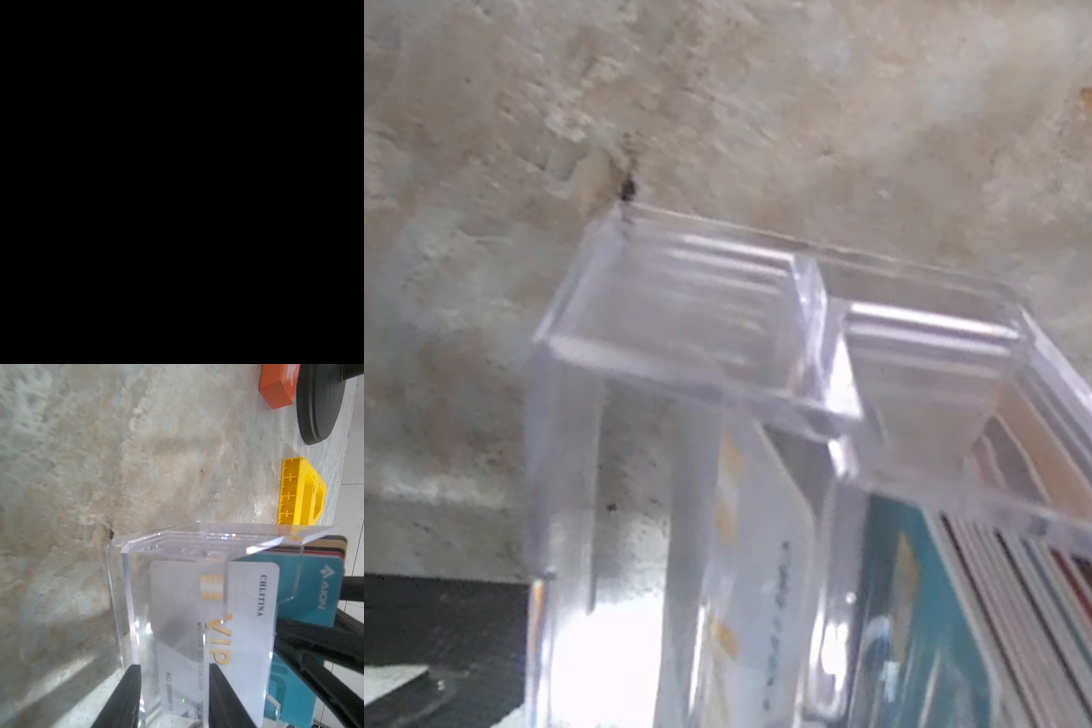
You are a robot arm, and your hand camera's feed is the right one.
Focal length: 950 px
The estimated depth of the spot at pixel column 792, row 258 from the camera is 138 millimetres.
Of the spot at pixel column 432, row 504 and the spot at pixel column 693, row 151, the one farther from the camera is the spot at pixel column 432, row 504.
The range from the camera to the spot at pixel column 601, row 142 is 143 millimetres.
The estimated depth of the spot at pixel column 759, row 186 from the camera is 137 millimetres.
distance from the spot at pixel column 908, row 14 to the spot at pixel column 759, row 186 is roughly 30 millimetres
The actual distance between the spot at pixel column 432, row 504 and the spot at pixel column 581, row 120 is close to 63 millimetres.
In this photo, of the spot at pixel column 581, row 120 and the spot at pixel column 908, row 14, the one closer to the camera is the spot at pixel column 908, row 14.
